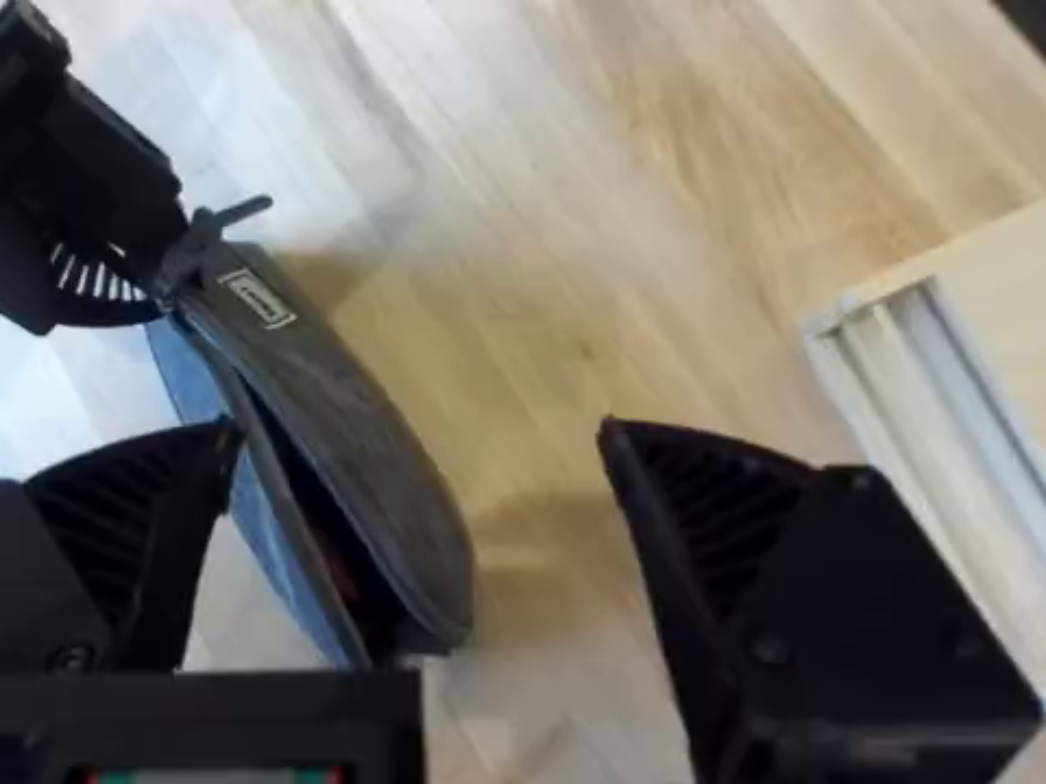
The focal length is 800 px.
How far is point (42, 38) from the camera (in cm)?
25.7
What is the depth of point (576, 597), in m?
0.378
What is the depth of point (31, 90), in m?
0.263
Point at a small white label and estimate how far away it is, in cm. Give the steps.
Location: (240, 282)
Edge pixels: (231, 273), (284, 323)
Apparent span = sqrt((284 - 231)^2 + (323 - 273)^2) = 73 px
Real span: about 3.5 cm
Depth = focal length * real span / apparent span = 800 * 3.5 / 73 = 38.4 cm
